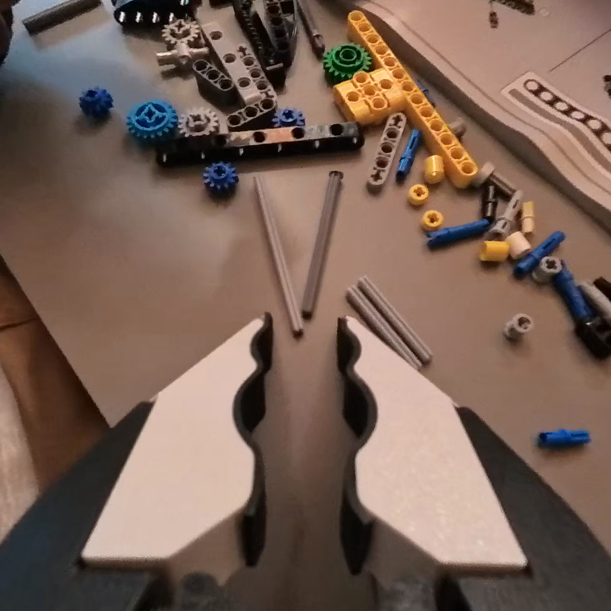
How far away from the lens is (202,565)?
61mm

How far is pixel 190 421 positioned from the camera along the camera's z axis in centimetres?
8.6

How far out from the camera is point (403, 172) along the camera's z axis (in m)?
0.181

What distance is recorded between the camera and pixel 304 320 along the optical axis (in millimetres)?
158

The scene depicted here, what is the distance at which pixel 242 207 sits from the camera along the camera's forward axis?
18.0cm

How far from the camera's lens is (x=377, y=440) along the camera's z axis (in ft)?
0.268

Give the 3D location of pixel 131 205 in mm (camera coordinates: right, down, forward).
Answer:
(-72, -39, 182)

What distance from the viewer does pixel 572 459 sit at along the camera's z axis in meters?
0.134

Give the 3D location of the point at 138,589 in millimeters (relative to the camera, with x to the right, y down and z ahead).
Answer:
(-23, 40, 55)

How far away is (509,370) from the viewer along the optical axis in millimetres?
148

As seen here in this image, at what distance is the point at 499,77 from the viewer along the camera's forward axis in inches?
7.92

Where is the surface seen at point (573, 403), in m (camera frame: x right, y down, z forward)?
(0.093, 0.035, 0.143)
